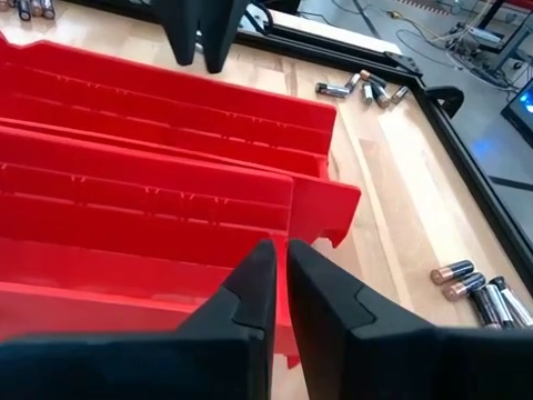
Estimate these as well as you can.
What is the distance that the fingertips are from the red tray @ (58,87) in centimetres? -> 27.5cm
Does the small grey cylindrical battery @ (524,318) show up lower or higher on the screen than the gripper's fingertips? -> lower
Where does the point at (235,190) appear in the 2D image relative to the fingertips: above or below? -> above
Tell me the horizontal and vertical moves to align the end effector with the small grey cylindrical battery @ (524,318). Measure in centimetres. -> right by 24.5cm; down by 16.4cm
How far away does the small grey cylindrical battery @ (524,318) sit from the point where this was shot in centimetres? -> 32.9cm
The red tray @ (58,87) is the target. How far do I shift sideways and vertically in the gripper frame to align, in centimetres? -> left by 16.6cm; up by 3.6cm
